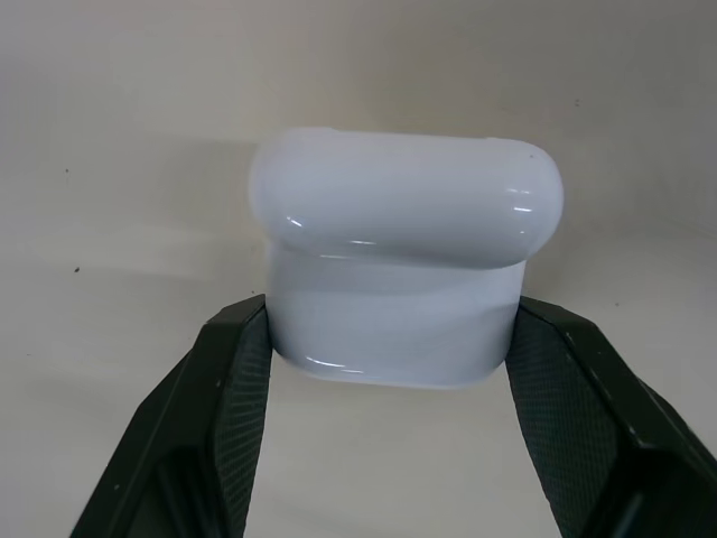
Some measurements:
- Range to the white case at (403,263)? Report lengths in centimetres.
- Close to 7.7 centimetres.
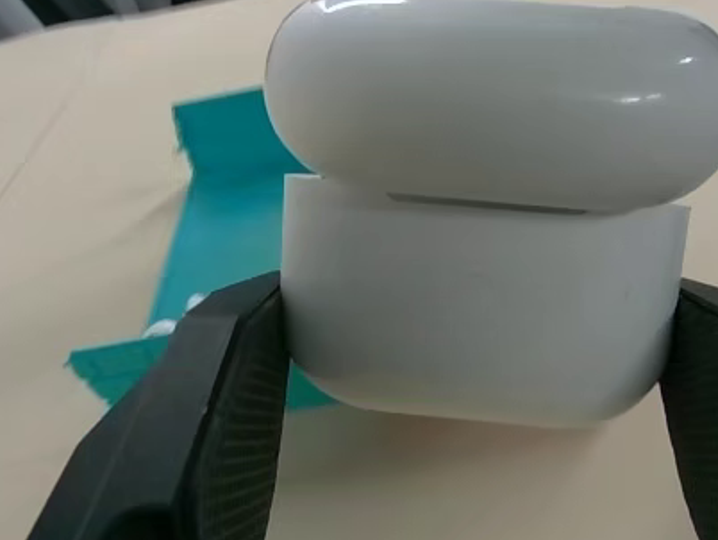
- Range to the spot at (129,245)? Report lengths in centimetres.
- Close to 31.6 centimetres.
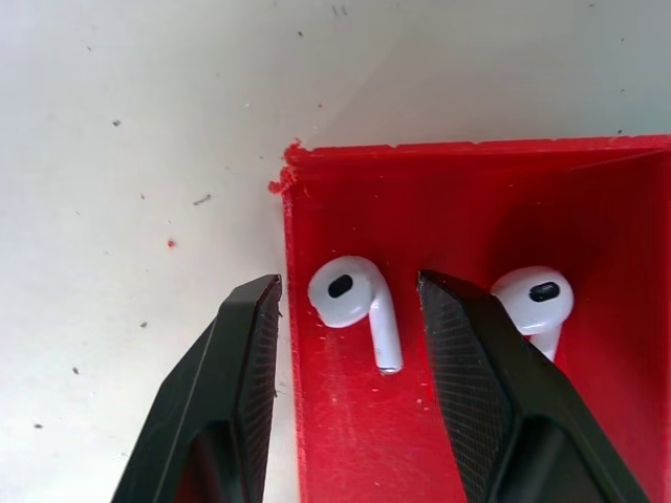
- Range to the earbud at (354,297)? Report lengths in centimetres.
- Close to 9.6 centimetres.
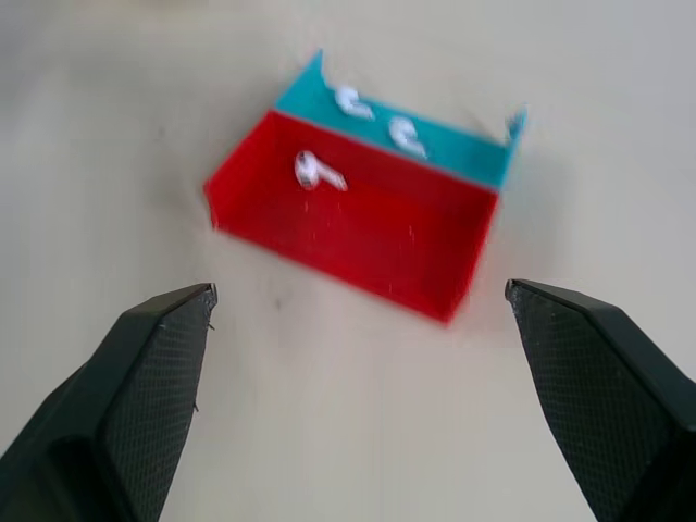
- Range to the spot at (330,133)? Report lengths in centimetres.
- Close to 26.9 centimetres.
